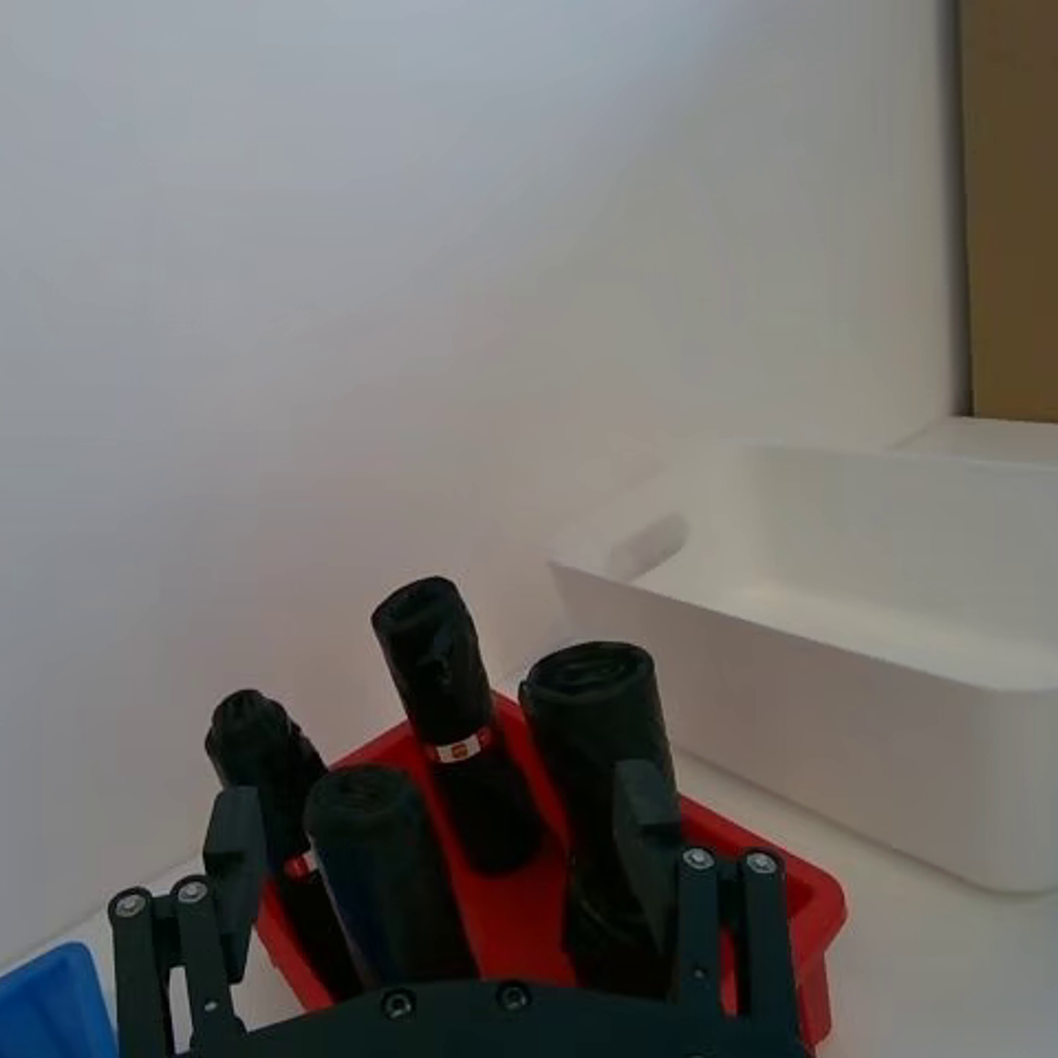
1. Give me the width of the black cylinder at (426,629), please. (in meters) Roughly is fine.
0.04 meters
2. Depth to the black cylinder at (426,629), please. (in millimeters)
396 millimeters
